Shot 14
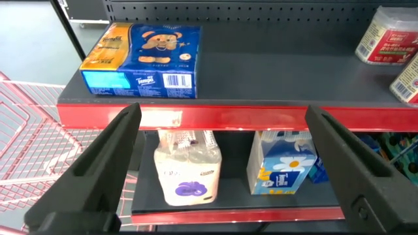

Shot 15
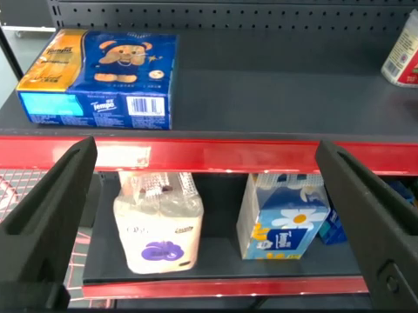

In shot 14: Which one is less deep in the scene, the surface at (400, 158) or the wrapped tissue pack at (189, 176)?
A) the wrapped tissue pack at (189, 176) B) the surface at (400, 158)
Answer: A) the wrapped tissue pack at (189, 176)
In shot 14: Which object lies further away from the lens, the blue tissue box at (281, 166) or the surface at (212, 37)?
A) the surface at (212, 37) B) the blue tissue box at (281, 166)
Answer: B) the blue tissue box at (281, 166)
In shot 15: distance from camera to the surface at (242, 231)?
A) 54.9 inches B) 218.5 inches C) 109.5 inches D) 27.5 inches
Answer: D) 27.5 inches
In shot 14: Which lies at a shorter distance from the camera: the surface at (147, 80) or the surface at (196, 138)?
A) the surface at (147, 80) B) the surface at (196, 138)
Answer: A) the surface at (147, 80)
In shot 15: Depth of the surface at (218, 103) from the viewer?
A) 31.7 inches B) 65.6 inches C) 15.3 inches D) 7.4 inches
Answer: C) 15.3 inches
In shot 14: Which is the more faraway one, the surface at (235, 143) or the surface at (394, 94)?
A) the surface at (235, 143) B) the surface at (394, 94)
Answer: A) the surface at (235, 143)
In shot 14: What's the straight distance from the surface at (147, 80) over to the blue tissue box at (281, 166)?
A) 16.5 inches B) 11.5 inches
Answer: A) 16.5 inches
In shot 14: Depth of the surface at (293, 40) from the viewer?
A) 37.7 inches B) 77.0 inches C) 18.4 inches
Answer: C) 18.4 inches
